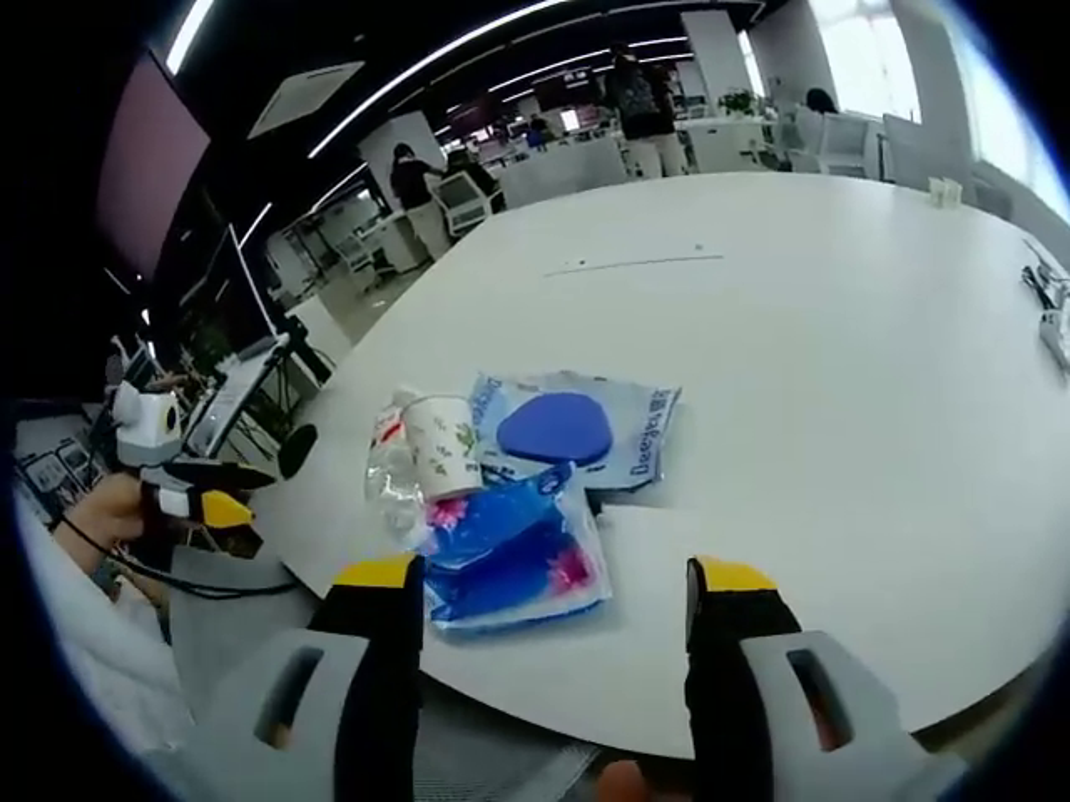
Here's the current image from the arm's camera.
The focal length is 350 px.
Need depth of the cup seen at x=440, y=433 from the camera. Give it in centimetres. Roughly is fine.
About 27 centimetres.

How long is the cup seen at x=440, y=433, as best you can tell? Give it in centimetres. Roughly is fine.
About 8 centimetres.

